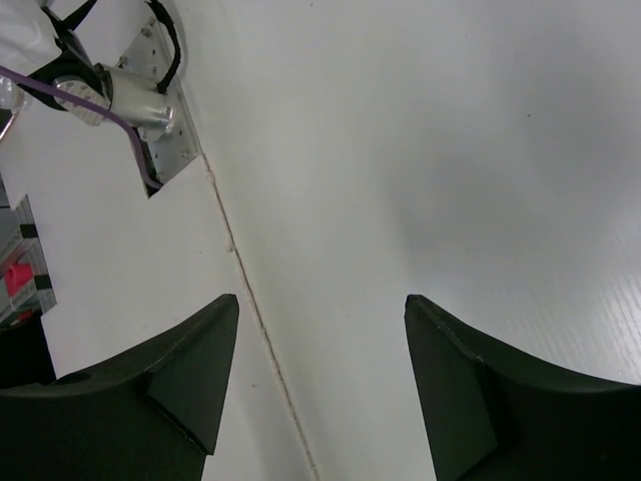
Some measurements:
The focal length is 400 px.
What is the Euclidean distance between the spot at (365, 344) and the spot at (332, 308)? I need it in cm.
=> 4.9cm
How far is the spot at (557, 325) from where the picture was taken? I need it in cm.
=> 28.9cm
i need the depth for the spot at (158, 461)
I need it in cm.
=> 7.9cm
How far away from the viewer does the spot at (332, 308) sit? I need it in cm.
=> 40.1cm
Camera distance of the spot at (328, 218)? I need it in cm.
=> 39.3cm
